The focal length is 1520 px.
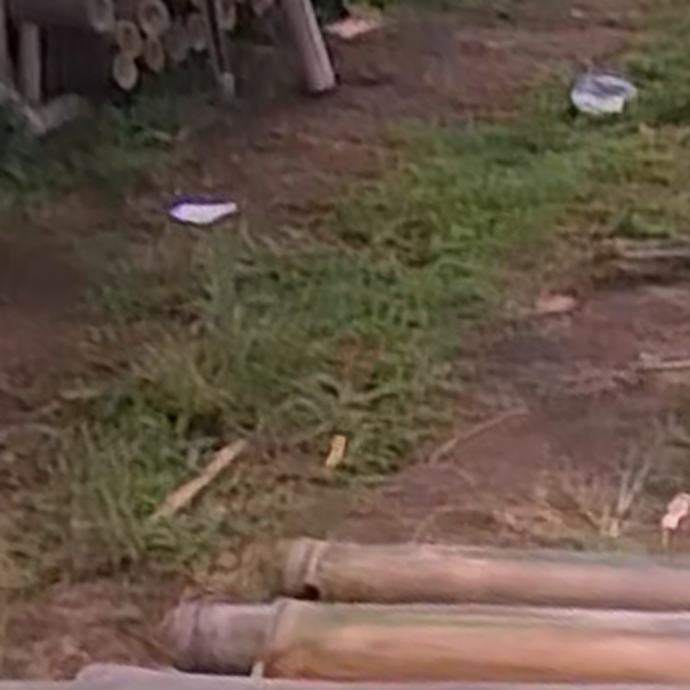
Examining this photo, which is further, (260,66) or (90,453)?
(260,66)

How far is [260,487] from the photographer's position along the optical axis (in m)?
1.56

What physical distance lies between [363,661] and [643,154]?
1.31 metres

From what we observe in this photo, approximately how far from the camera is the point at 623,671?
1.01 meters

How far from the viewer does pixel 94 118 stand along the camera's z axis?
239.7 cm

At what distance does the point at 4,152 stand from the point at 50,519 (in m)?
0.91

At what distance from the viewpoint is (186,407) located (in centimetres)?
168.0

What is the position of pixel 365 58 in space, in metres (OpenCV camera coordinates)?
(0.040, -0.491, 2.705)

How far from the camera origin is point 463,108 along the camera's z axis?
2535mm

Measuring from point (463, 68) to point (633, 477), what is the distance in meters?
1.38

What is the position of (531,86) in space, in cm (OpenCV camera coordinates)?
(31.6, -43.3, 260.0)

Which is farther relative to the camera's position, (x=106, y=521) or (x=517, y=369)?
(x=517, y=369)

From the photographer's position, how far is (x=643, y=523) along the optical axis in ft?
4.57

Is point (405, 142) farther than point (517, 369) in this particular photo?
Yes

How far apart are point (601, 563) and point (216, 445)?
476 mm

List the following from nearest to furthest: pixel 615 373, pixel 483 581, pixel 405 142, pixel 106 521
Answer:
pixel 483 581
pixel 106 521
pixel 615 373
pixel 405 142

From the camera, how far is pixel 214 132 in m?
2.53

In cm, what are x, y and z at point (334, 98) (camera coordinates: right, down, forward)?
(-1.5, -40.4, 258.4)

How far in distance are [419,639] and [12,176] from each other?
4.654 feet

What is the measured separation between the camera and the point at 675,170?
213.5 cm

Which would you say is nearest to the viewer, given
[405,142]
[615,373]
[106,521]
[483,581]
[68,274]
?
[483,581]

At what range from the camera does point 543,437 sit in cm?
157.5

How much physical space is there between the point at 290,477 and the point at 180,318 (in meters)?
0.31
